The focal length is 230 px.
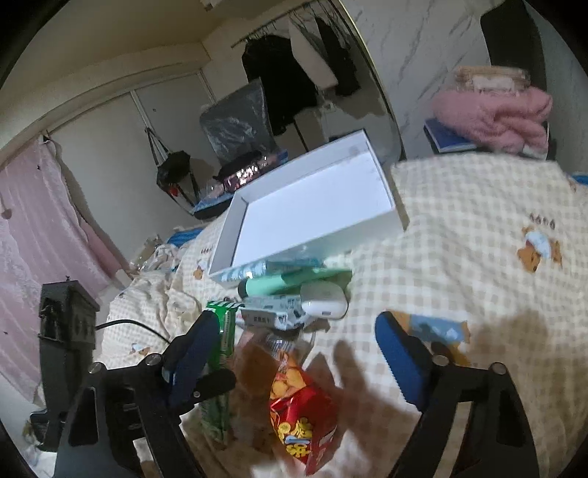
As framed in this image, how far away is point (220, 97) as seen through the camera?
5.688ft

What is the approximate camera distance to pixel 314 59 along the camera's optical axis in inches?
35.68

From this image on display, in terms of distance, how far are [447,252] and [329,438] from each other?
0.18 meters

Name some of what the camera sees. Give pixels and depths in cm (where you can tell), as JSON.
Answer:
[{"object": "rack", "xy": [269, 25]}, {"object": "pink blanket", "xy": [493, 114]}, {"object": "red snack bag", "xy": [301, 408], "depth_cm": 12.2}]

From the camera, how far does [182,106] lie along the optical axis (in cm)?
148.2

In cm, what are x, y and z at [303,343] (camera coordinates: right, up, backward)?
(0.5, -8.4, -19.9)

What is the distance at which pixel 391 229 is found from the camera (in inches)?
8.02

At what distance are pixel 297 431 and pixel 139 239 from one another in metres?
1.64

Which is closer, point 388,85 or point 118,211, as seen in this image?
point 388,85

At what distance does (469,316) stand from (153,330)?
1.835ft

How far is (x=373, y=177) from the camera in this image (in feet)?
0.94

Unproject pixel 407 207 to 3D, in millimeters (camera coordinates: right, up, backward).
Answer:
(119, 49, -222)

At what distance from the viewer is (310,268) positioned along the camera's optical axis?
0.23 metres

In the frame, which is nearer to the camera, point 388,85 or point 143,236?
point 388,85

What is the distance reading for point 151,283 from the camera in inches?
22.90

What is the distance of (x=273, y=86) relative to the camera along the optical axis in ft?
3.86

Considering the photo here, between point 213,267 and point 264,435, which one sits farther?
point 213,267

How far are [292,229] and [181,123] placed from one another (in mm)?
1850
